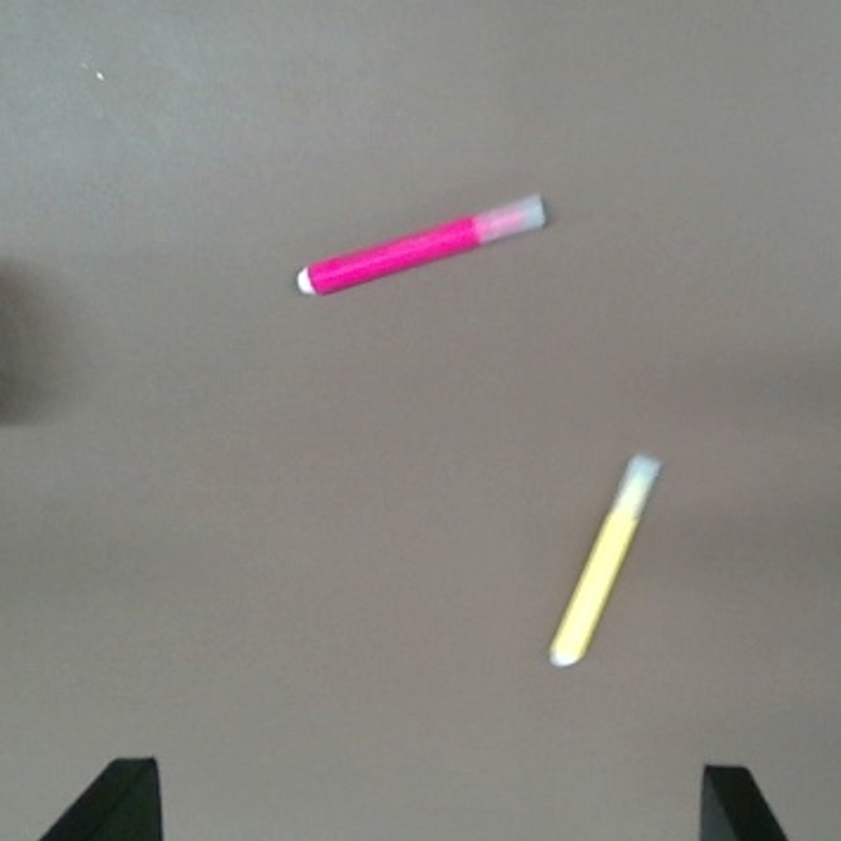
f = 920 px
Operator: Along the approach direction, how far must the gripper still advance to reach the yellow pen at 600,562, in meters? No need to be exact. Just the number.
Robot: 0.36
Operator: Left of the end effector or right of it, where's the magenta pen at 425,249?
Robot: left
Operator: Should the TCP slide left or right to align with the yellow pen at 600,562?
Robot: right
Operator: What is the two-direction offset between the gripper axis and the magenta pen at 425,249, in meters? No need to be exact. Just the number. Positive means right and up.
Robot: [-0.03, 0.13]
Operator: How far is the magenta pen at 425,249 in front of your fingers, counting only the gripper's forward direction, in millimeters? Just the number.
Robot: 338
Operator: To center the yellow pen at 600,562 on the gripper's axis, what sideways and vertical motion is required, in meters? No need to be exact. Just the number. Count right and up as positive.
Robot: [0.07, -0.05]
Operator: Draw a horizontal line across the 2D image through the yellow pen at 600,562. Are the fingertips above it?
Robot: no
